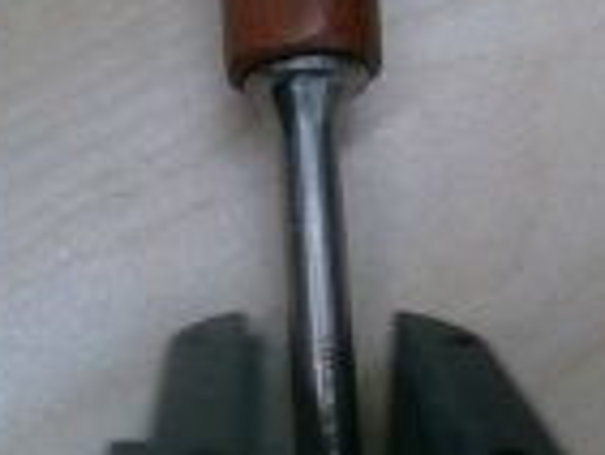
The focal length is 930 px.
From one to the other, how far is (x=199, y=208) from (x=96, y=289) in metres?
0.016

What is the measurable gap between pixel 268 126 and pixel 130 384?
0.118 feet

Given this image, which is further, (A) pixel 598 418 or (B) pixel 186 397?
(A) pixel 598 418

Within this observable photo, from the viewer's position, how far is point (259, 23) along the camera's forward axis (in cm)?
8.8

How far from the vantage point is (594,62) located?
0.122 metres

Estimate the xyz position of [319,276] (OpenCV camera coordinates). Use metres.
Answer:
(0.001, 0.005, 0.089)

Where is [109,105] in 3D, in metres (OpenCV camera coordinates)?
(-0.024, -0.015, 0.116)

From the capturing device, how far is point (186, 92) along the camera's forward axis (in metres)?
0.117

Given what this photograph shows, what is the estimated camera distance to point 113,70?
0.117 m

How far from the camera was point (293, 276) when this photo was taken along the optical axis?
9.0 cm

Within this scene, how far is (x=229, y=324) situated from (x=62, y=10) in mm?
49

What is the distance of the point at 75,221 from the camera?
11.3cm

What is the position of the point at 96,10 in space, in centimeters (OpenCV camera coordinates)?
(-2.6, -2.7, 11.8)

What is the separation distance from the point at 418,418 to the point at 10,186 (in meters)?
0.060

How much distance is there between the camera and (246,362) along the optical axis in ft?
0.284

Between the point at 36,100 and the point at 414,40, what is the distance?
0.156ft

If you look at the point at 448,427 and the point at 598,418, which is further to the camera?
the point at 598,418

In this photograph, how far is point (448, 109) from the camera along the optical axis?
0.120m

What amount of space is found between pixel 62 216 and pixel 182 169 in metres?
0.016

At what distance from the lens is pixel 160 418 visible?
7.7cm
